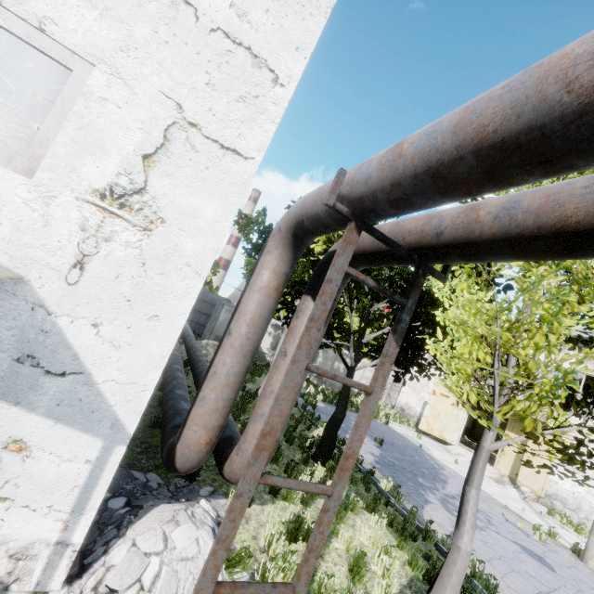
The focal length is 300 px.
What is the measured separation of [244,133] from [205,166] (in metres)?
0.66

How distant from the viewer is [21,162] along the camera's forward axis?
2852 mm

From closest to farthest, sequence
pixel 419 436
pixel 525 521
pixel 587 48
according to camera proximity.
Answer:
pixel 587 48, pixel 525 521, pixel 419 436

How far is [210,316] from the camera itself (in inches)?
982

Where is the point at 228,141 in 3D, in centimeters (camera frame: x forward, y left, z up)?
(357, 82, 187)

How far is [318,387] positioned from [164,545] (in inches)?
853

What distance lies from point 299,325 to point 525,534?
44.4ft

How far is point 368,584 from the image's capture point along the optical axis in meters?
5.20

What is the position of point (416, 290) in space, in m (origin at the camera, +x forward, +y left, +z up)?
(3.30, -1.33, 0.08)

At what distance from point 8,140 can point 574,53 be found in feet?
78.7

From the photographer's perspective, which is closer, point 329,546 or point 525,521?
point 329,546

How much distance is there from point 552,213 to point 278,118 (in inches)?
124

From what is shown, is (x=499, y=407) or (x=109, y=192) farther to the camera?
(x=499, y=407)

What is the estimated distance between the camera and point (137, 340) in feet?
10.9

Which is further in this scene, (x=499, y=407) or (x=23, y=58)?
(x=23, y=58)

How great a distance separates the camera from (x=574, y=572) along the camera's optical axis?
9.53 m

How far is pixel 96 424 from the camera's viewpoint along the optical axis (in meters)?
3.22

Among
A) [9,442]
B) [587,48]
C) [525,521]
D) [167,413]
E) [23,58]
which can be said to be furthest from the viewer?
[525,521]

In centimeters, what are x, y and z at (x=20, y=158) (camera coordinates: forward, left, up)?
(1661, 1544, 776)

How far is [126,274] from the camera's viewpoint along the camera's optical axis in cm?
324

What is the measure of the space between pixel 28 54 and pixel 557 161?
1063 centimetres

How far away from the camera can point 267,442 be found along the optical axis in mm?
2703

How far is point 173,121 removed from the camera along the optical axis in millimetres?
3316
